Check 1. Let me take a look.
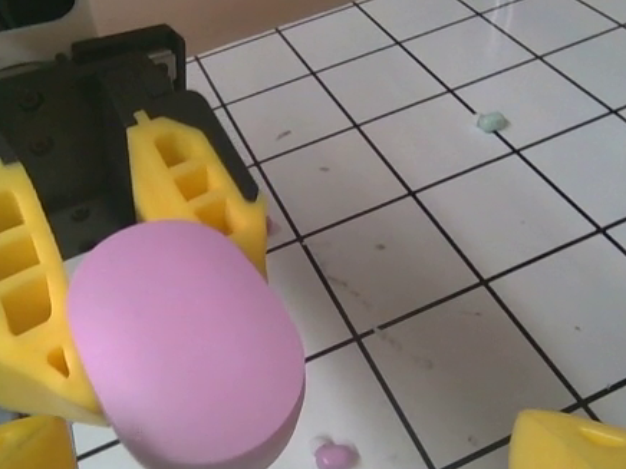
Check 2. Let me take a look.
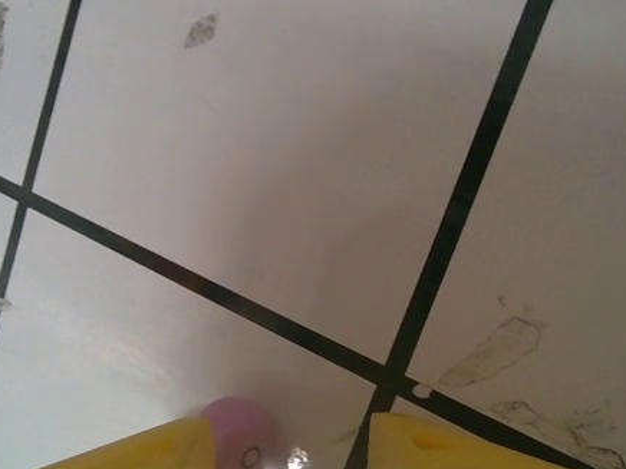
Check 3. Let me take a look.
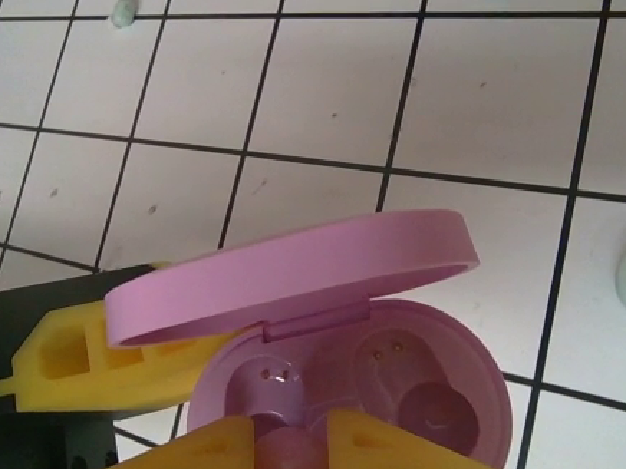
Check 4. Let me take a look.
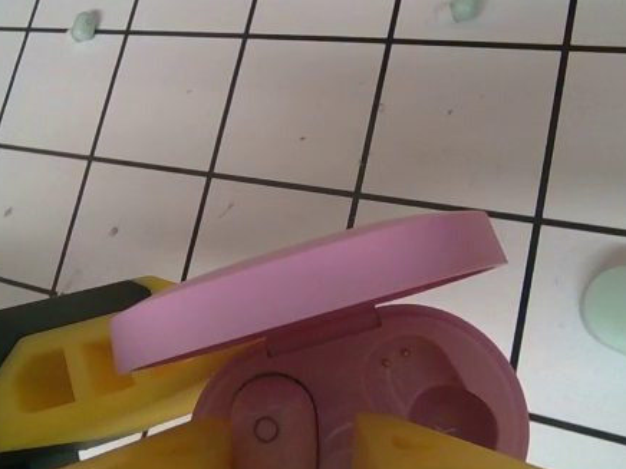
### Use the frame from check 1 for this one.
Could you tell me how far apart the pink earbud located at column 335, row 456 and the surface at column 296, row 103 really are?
about 34.9 cm

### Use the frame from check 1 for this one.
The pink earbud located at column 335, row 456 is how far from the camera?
about 33.2 cm

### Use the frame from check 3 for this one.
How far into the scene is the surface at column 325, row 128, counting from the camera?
about 36.1 cm

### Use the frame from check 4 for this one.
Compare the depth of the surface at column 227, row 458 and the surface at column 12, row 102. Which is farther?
the surface at column 12, row 102

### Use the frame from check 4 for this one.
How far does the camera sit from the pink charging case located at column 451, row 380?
about 10.1 cm

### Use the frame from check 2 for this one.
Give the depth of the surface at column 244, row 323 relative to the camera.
about 11.5 cm

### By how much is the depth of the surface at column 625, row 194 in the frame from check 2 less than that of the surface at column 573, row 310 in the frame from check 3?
20.1 cm

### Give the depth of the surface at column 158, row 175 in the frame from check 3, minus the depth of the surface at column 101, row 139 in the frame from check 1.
23.1 cm

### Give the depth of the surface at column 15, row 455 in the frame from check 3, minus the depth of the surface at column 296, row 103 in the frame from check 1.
-43.4 cm

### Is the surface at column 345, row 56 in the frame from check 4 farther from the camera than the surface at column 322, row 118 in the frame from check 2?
yep

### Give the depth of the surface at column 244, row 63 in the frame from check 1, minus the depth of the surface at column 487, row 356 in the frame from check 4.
52.0 cm

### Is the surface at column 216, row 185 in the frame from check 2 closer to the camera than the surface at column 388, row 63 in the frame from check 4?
yep

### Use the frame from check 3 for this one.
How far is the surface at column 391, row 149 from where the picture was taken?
about 34.2 cm

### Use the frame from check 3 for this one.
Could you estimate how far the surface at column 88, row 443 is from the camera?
about 15.2 cm

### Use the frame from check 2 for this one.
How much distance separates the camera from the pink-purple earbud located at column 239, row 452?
about 10.3 cm

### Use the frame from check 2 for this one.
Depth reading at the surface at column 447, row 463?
about 7.2 cm

